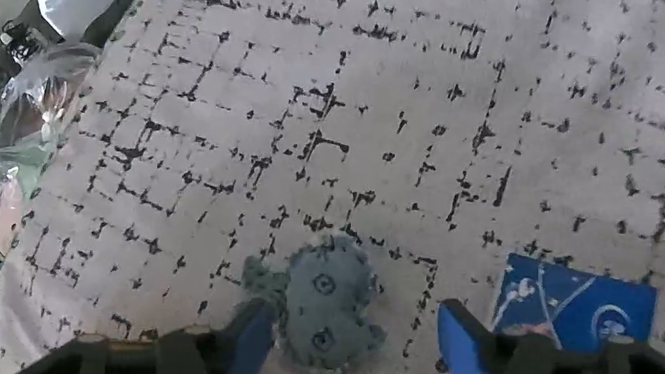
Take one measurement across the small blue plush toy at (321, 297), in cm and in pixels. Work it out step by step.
True size ≈ 5.7 cm
Edge pixels: (293, 253), (360, 359)
Size in pixels = √((360 − 293)² + (359 − 253)²) = 125 px
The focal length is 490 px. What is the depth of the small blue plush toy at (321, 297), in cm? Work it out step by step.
Distance = focal length × true size / size in pixels = 490 × 5.7 / 125 = 22.3 cm
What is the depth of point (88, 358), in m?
0.082
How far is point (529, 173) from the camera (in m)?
0.227
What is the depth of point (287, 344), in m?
0.216
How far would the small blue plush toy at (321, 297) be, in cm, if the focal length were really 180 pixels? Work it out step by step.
Distance = focal length × true size / size in pixels = 180 × 5.7 / 125 = 8.2 cm
